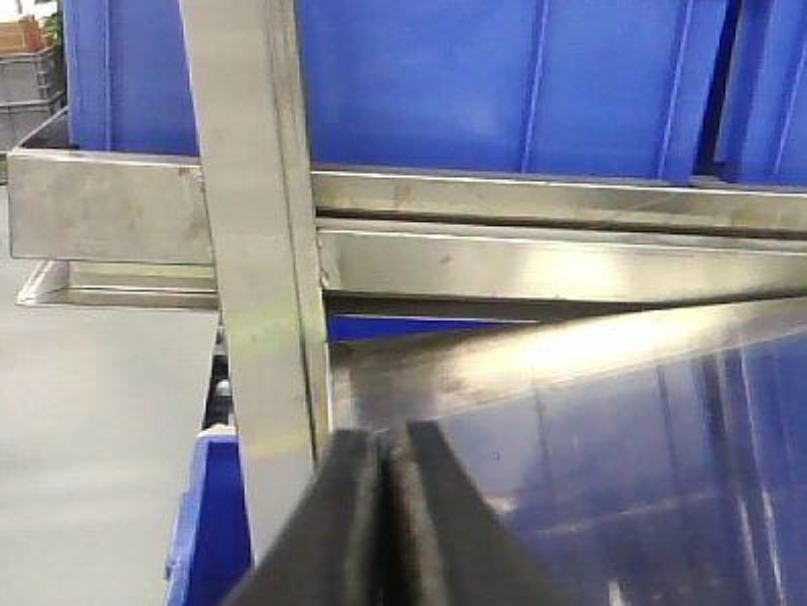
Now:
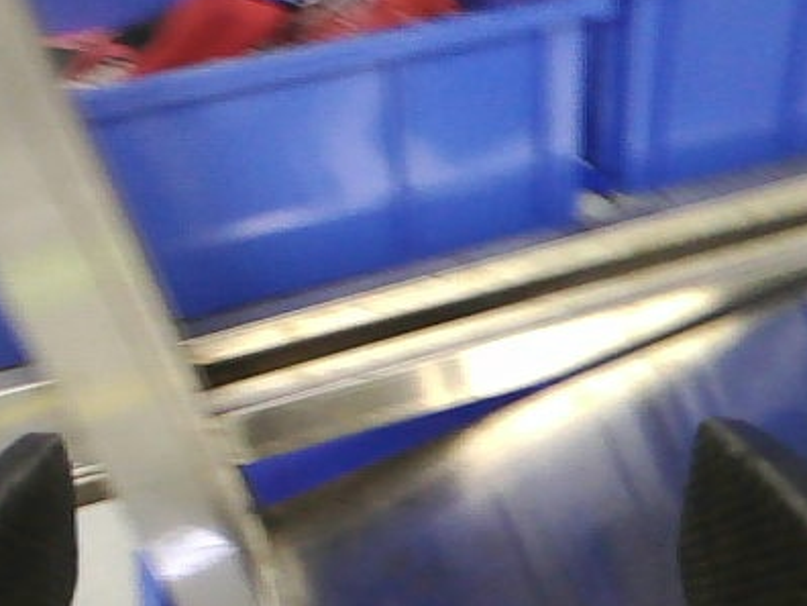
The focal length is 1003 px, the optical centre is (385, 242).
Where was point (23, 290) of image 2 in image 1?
[199, 32]
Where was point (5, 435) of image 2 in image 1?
[133, 209]
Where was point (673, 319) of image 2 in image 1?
[756, 285]
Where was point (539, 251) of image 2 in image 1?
[645, 187]
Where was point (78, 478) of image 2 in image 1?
[179, 268]
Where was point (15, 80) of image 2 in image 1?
out of view
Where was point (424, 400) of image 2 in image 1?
[508, 284]
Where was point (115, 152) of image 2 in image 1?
out of view
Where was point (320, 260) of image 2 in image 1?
[442, 157]
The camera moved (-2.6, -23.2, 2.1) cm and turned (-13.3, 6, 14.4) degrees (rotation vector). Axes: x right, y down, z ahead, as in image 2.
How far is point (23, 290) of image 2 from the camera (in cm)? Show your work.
Match in image 1: (199, 32)
Lens distortion: small
Without the rotation = (199, 32) rotated by (13.3, -6, -14.4) degrees = (-13, -161)
Parallax in y = -161 - 290 = -451 px
Pixels from centre = -161 - 242 = -403 px
Depth = (focal length * move down - pixels from centre * move ahead) / parallax = (1003 * (-23.2) - (-403) * 2.1) / (-451) = (-23269.6 - (-846.3)) / (-451) = -22423.3 / (-451) = 49.7 cm
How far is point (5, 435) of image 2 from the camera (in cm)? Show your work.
Match in image 1: (133, 209)
Lens distortion: small
Without the rotation = (133, 209) rotated by (13.3, -6, -14.4) degrees = (-21, 50)
Parallax in y = 50 - 435 = -385 px
Pixels from centre = 50 - 242 = -192 px
Depth = (focal length * move down - pixels from centre * move ahead) / parallax = (1003 * (-23.2) - (-192) * 2.1) / (-385) = (-23269.6 - (-403.2)) / (-385) = -22866.4 / (-385) = 59.4 cm
